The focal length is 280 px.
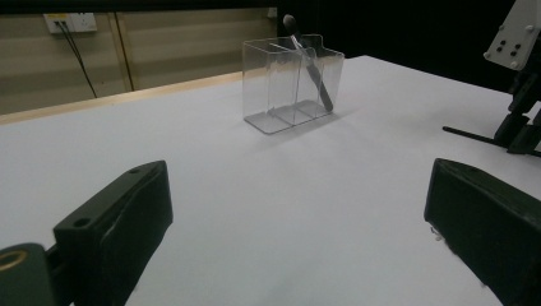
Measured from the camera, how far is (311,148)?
0.327 m

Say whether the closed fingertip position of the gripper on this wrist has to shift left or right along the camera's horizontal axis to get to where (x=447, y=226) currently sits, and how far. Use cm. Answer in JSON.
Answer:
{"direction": "right", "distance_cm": 4.5}

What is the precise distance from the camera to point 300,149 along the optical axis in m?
0.323

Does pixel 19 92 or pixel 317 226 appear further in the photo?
pixel 19 92

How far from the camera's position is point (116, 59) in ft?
4.313

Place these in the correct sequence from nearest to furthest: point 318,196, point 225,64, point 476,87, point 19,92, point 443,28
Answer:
point 318,196, point 476,87, point 443,28, point 19,92, point 225,64

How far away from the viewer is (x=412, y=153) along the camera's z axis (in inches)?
12.87

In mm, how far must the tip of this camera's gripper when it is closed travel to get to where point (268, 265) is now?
109

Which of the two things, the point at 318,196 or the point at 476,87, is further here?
the point at 476,87

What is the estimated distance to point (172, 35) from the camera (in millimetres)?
1427

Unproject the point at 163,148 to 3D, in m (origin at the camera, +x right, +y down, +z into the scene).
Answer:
(-0.121, -0.006, 0.312)

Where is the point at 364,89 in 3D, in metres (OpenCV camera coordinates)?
(0.168, -0.115, 0.499)

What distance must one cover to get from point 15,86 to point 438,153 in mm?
1485

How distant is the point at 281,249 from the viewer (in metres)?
0.207

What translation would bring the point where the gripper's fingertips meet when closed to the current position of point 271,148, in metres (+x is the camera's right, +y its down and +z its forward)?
(-0.009, -0.013, 0.210)

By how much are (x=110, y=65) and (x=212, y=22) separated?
0.577 meters

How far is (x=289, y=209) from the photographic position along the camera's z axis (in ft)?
0.793

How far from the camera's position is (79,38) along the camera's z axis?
118.4cm

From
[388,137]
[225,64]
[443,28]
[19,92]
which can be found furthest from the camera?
[225,64]

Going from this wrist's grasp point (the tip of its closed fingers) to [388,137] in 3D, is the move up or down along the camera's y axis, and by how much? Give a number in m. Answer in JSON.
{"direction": "up", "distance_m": 0.029}

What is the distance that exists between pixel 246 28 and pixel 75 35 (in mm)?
885

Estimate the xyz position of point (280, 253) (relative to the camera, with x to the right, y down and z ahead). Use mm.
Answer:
(7, 73, 204)

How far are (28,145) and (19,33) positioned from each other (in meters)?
1.117

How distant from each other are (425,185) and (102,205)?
0.952 ft

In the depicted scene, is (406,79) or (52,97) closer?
(406,79)

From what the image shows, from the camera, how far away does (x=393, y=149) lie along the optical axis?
0.332m
